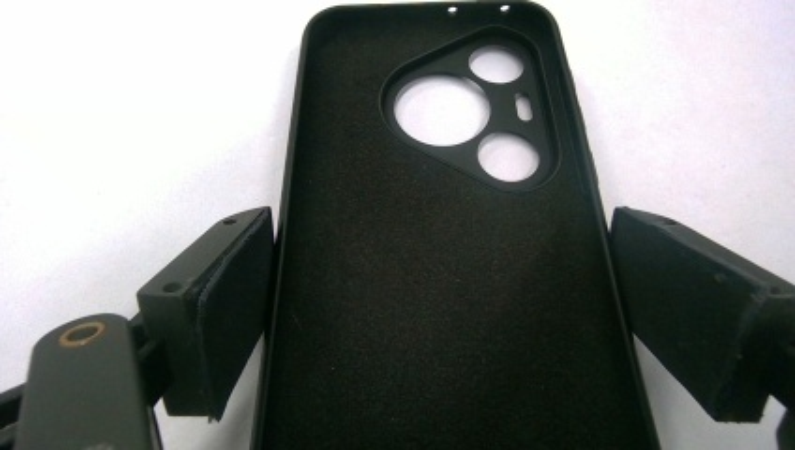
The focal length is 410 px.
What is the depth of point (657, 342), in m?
0.077
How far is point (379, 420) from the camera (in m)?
0.076
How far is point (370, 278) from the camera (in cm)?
8.8
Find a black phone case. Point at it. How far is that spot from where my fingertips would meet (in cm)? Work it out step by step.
Where the fingertips would meet: at (433, 232), depth ≈ 11.2 cm
Black phone case: at (450, 344), depth ≈ 8.2 cm
Forward = object depth - fingertip depth = 8.2 - 11.2 = -3.0 cm
Right of the fingertips ≈ 0.1 cm
Down from the fingertips ≈ 2.2 cm
Total distance = sqrt(forward^2 + right^2 + down^2) = sqrt((-3.0)^2 + 0.1^2 + 2.2^2) = 3.7 cm
